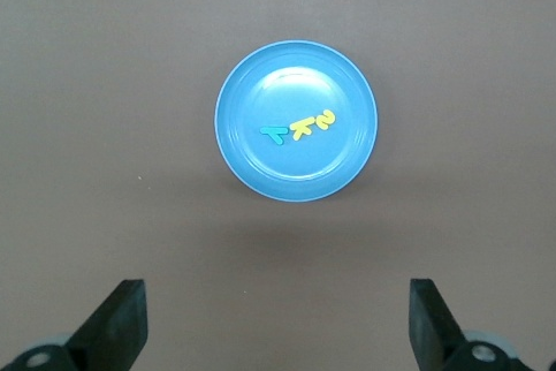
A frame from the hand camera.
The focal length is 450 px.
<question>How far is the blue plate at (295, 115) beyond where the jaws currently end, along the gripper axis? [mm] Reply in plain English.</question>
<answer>The forward offset of the blue plate at (295, 115) from the gripper's fingertips along the tool axis is 398 millimetres.</answer>
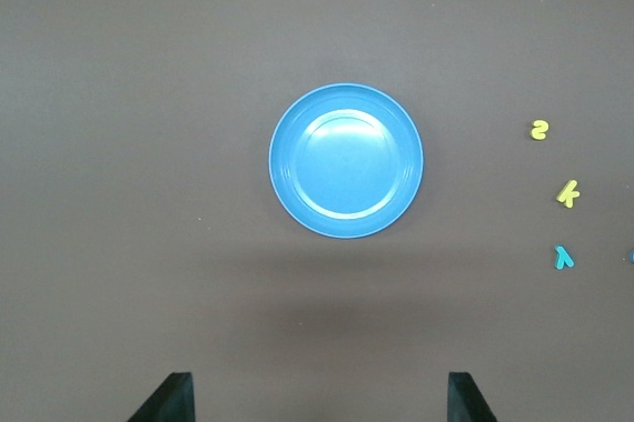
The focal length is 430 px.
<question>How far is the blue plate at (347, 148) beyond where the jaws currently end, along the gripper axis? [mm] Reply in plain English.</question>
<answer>The forward offset of the blue plate at (347, 148) from the gripper's fingertips along the tool axis is 412 millimetres.</answer>
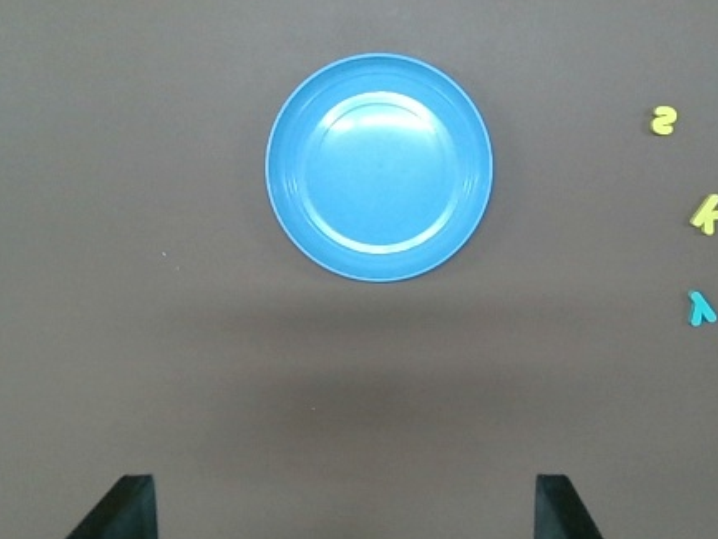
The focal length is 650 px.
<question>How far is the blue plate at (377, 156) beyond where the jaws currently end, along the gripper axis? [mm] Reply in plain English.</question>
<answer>The forward offset of the blue plate at (377, 156) from the gripper's fingertips along the tool axis is 419 millimetres.</answer>
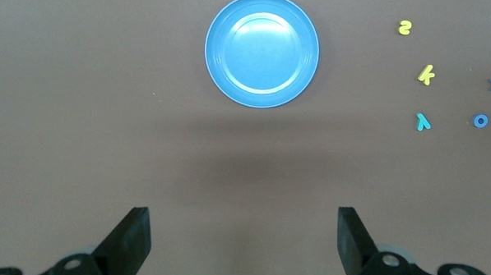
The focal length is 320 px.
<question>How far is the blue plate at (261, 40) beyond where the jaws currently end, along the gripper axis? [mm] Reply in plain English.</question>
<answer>The forward offset of the blue plate at (261, 40) from the gripper's fingertips along the tool axis is 412 millimetres.</answer>
